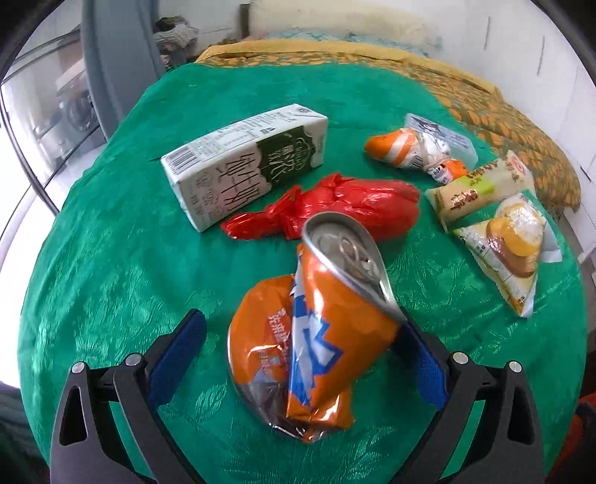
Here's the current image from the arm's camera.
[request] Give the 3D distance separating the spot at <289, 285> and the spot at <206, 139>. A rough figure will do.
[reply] 11 centimeters
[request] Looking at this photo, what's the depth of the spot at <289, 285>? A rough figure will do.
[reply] 10 centimeters
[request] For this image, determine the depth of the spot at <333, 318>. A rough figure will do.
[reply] 7 centimeters
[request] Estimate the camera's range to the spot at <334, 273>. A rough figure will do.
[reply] 7 centimeters
